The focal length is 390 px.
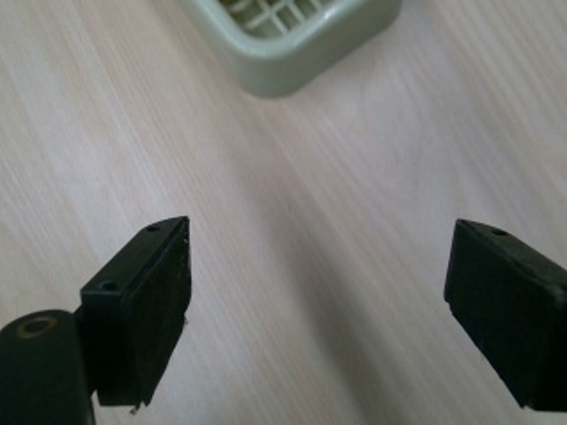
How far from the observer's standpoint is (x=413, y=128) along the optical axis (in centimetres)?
16.7

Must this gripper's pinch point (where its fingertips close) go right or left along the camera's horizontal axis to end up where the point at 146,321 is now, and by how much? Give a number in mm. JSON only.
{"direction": "left", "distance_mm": 34}

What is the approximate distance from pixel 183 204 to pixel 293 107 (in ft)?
0.21

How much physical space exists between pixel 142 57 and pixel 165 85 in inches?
0.70

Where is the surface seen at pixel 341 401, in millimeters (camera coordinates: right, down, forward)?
(24, 78, 158)

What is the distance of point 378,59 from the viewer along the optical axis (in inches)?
6.68

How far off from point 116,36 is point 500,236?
0.18m

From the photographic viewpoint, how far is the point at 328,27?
138mm

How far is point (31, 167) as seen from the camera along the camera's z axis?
0.17 meters

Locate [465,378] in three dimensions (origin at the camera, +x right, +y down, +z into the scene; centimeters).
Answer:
(7.4, 6.8, 15.8)

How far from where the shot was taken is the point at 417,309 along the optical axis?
160mm

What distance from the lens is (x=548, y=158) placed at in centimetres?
16.3

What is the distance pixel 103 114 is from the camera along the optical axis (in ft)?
0.56

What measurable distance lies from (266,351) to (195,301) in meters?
0.04

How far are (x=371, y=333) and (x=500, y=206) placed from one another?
0.08 meters

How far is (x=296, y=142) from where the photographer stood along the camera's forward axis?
168 mm

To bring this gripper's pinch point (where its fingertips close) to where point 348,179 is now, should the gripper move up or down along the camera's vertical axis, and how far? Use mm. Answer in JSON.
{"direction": "up", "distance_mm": 20}

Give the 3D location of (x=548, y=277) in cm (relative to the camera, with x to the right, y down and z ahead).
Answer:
(4.7, 1.1, 6.8)

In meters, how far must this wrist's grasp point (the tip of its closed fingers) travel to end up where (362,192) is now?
0.06

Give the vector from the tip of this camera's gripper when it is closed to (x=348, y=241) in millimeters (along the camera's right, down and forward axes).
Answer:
(19, 6, 51)

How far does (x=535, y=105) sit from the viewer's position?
0.17 metres
